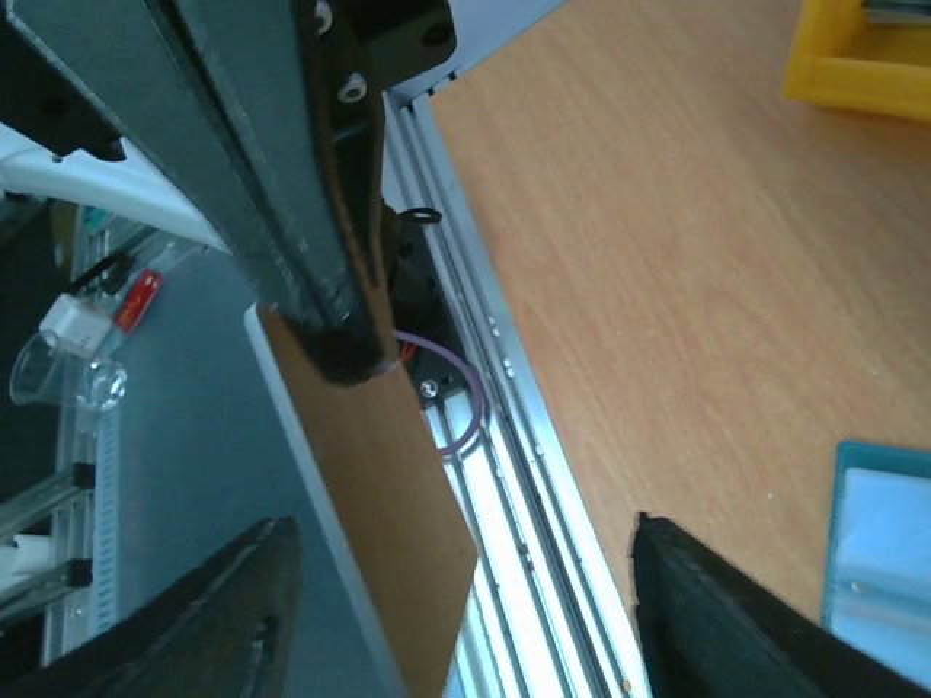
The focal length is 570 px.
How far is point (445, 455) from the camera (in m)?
0.465
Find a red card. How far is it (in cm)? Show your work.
Pixel: (147, 284)
Edge pixels: (121, 328), (154, 272)
Apparent size = √((154 − 121)² + (328 − 272)²) = 65 px
Physical size ≈ 8.6 cm
Distance = focal length × physical size ÷ apparent size = 570 × 8.6 ÷ 65 = 75.4 cm
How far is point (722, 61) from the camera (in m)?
0.466
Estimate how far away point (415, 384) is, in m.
0.493
